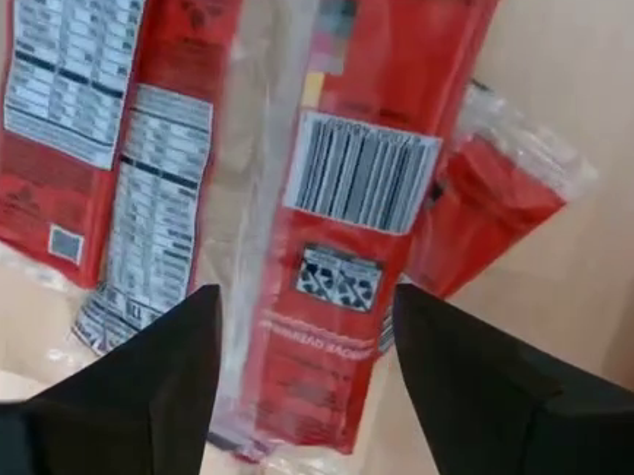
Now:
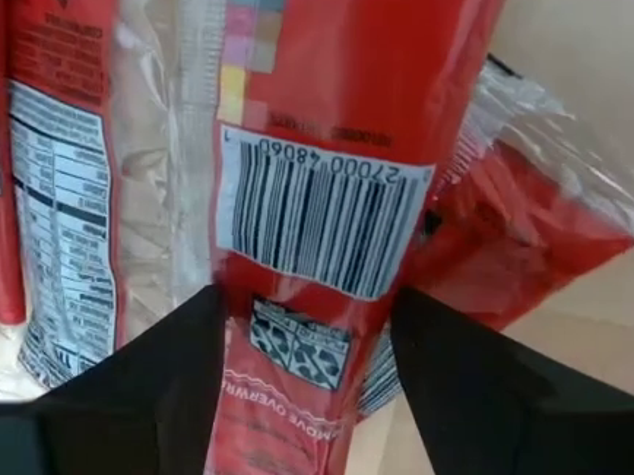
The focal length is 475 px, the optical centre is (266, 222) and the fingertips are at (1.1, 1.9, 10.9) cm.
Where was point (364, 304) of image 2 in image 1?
[393, 238]
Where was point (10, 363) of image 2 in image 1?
[64, 334]
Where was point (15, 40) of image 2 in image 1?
[152, 53]
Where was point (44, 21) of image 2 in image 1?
[178, 40]
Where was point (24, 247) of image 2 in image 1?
[116, 215]
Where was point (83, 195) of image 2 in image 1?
[185, 165]
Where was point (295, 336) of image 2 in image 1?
[340, 271]
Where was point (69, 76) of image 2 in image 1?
[191, 78]
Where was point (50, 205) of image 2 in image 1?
[156, 174]
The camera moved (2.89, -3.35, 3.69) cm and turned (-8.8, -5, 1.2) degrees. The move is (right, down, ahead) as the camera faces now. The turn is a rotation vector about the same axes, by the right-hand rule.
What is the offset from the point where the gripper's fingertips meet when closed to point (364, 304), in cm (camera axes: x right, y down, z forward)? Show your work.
Match in image 1: (393, 238)
Lens distortion: small
With the camera's turn undone = (393, 238) rotated by (8.8, 5, -1.2) degrees = (439, 161)
Disparity in y = 161 - 304 = -143 px
Pixels from centre = 161 - 222 = -61 px
Depth = (focal length * move down - pixels from centre * move ahead) / disparity = (475 * (-3.35) - (-61) * 3.69) / (-143) = (-1591.25 - (-225.09)) / (-143) = -1366.16 / (-143) = 9.6 cm
Right of the camera = (x - centre x) * depth / focal length = (364 - 266) * 9.6 / 475 = 2.0 cm
Down from the camera = (y - centre y) * depth / focal length = (304 - 222) * 9.6 / 475 = 1.7 cm
From the fingertips = (right, down, depth) - fingertips = (2.0, 1.7, 9.6) - (1.1, 1.9, 10.9) = (0.9, -0.2, -1.3) cm
Between the fingers? yes
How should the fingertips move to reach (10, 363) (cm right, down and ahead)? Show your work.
Match in image 1: (64, 334)
Lens distortion: small
With the camera's turn undone = (64, 334) rotated by (8.8, 5, -1.2) degrees = (117, 260)
Disparity in x = 117 - 10 = 107 px
Pixels from centre = 117 - 266 = -149 px
Depth = (focal length * move right - pixels from centre * move ahead) / disparity = (475 * 2.89 - (-149) * 3.69) / 107 = (1372.75 - (-549.81)) / 107 = 1922.56 / 107 = 18.0 cm
Right of the camera = (x - centre x) * depth / focal length = (10 - 266) * 18.0 / 475 = -9.7 cm
Down from the camera = (y - centre y) * depth / focal length = (363 - 222) * 18.0 / 475 = 5.3 cm
From the fingertips = (right, down, depth) - fingertips = (-9.7, 5.3, 18.0) - (1.1, 1.9, 10.9) = (-10.8, 3.4, 7.1) cm
Between the fingers? no
